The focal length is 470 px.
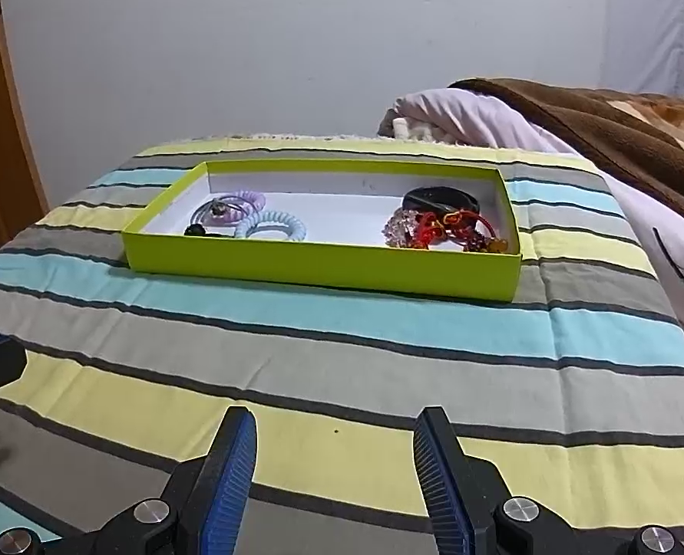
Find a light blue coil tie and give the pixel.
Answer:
[275,229]

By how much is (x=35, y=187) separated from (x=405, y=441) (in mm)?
1131

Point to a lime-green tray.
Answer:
(320, 267)

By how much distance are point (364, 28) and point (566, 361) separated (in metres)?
1.38

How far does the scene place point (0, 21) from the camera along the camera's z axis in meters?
0.75

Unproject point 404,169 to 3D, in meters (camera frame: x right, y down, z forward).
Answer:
(0.056, -0.097, 0.413)

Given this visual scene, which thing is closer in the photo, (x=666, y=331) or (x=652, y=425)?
(x=652, y=425)

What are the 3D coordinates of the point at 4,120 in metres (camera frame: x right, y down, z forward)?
(-0.789, -0.384, 0.863)

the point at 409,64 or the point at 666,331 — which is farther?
the point at 409,64

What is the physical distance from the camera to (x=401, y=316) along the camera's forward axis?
282 millimetres

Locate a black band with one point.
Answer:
(443, 200)

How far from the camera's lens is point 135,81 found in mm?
1232

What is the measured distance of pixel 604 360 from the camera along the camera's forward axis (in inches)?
9.29

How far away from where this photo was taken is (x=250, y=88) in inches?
53.06

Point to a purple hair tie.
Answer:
(237, 206)

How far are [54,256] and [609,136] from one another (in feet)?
2.48

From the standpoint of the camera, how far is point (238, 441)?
4.02 inches

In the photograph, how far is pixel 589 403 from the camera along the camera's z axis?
0.699 feet

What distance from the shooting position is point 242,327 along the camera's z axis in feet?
0.92

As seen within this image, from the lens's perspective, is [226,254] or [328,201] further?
[328,201]

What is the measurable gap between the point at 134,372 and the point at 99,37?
1304mm
